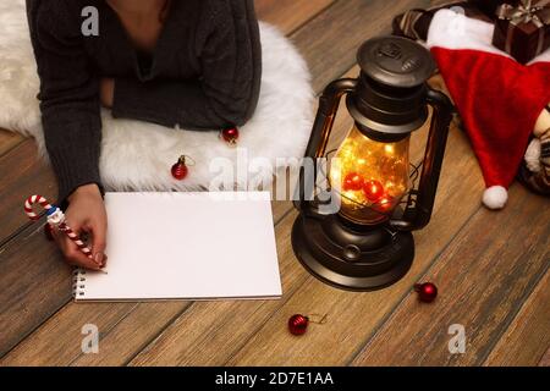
Input: 0.11 metres of clearance, enough for the vintage metal lantern at 373,169?
Output: nope
Input: Tell me the width of the lantern glass globe at 369,176 in the real world. Tell me briefly.
Output: The lantern glass globe at 369,176: about 0.10 metres.
Input: Please determine how far apart the candy cane striped pen at 55,220 and the lantern base at 352,252 are. Tell me briefly.
Output: Looks like 0.38 metres.
Input: What would a ruler say the white spiral notebook at 186,248 is, lengthwise? Tell me briefly.
Output: It's about 0.26 metres long.
Input: Along the viewing direction, how far away is the candy cane striped pen at 55,220? Tell me briefly.
Output: About 1.25 metres.
Input: Along whichever side is longest, how long is the vintage metal lantern at 373,169? Tell me briefly.
Output: It measures roughly 0.32 metres.
Input: What is the length of the lantern base at 352,252 at its widest or tallest, whichever is longer? Tell me briefly.
Output: About 0.16 metres.
